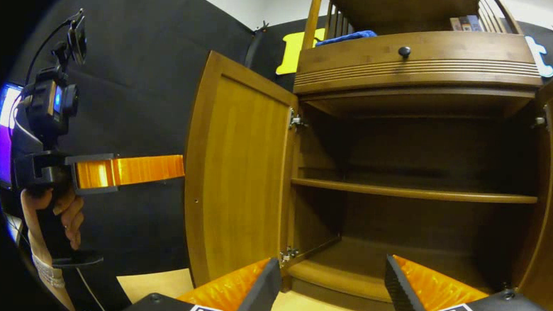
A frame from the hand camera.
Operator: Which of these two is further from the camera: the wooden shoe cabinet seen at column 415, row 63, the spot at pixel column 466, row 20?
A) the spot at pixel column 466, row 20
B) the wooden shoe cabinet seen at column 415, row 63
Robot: A
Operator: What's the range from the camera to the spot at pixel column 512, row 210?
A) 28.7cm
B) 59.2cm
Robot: A
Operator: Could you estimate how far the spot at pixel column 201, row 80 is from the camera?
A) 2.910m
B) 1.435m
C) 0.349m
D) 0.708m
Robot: C
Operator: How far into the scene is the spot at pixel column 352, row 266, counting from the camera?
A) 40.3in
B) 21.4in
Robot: B
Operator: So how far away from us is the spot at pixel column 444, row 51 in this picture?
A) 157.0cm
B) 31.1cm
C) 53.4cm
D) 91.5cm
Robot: B
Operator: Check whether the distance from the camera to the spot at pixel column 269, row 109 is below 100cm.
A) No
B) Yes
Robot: B
